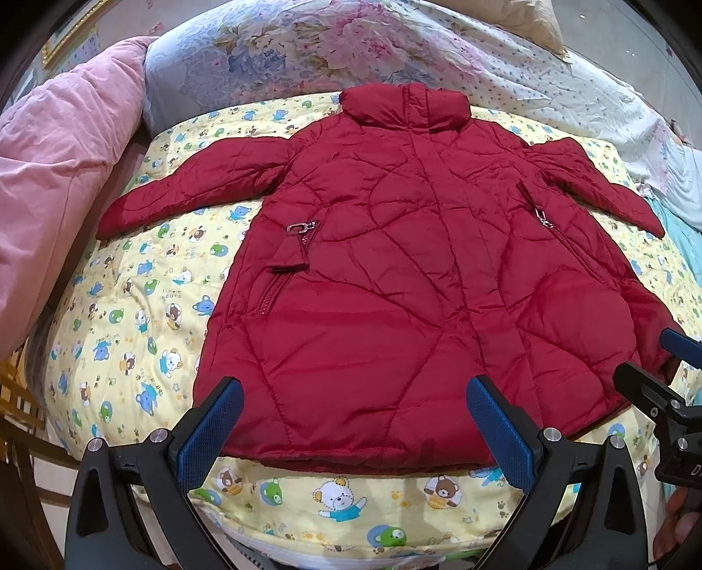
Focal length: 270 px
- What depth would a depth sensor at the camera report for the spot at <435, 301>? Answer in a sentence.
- The depth is 25.4 centimetres.
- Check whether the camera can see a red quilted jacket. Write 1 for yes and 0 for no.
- 1
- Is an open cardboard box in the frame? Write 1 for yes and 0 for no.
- 0
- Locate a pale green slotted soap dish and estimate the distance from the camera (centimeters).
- I can't answer that: there isn't a pale green slotted soap dish in the photo.
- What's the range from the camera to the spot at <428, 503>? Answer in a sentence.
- The camera is 15.4 centimetres from the spot at <428, 503>.
